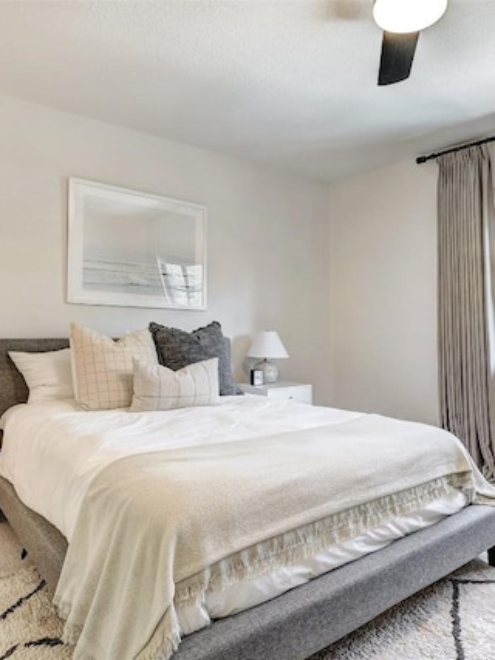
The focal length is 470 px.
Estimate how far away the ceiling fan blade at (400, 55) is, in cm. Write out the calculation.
Edge pixels: (399, 33), (393, 84)
Real size ≈ 21.9 cm
Size in pixels = √((399 − 393)² + (84 − 33)²) = 51 px
Depth = focal length × real size ÷ size in pixels = 470 × 21.9 ÷ 51 = 201.8 cm
